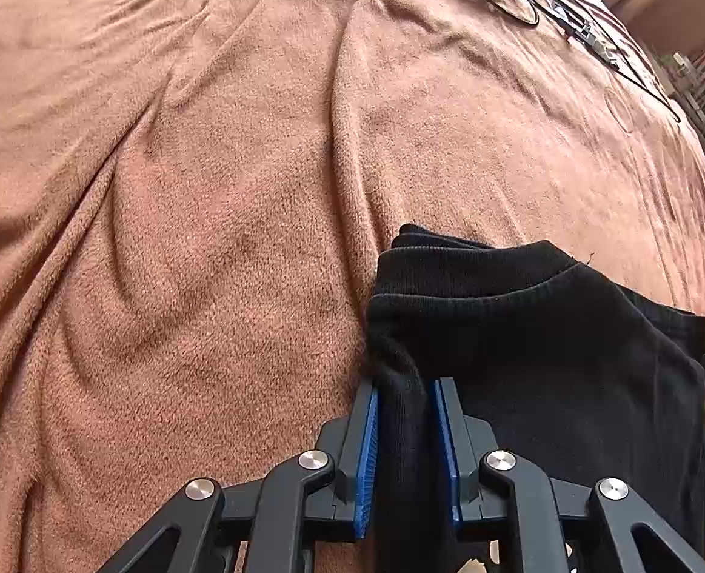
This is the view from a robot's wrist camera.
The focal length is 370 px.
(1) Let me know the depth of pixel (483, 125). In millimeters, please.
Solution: That's 189 mm.
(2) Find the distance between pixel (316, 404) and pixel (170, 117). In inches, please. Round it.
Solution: Roughly 5 in in a straight line.
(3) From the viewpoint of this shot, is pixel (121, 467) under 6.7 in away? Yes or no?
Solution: yes
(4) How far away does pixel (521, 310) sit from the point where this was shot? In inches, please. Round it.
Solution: Around 5 in.
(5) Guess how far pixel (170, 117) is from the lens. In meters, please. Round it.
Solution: Looks like 0.12 m.
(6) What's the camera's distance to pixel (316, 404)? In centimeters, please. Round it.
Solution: I'd estimate 11 cm.
